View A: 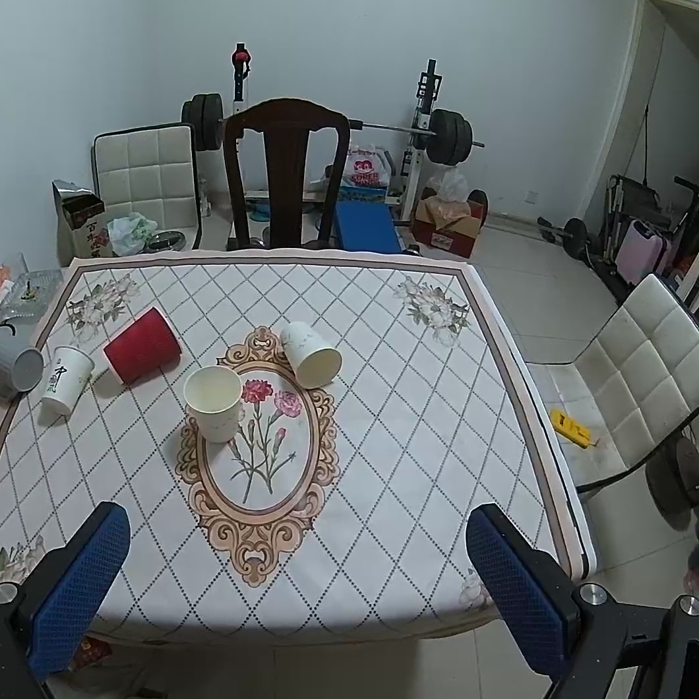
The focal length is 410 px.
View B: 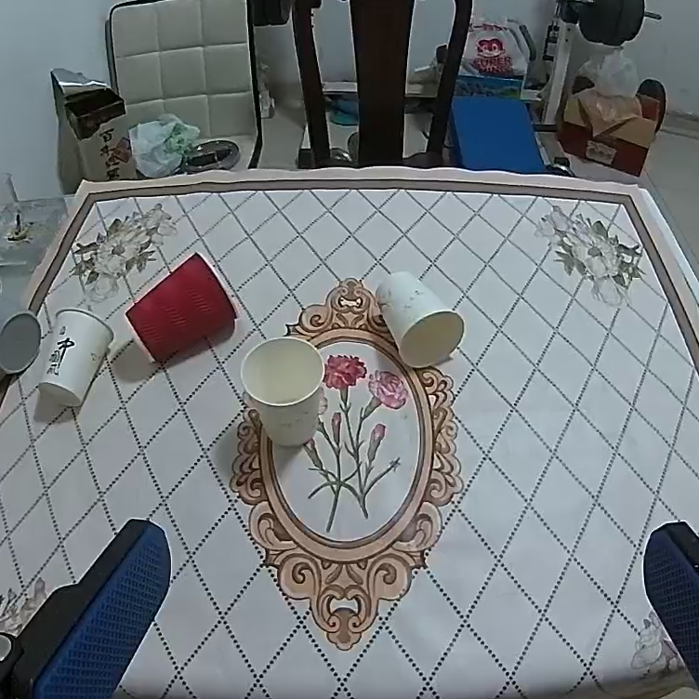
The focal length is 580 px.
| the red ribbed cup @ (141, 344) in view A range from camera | 57.8 centimeters |
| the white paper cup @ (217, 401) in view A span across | 7.0 centimeters |
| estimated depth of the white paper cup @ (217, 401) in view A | 49.5 centimeters |
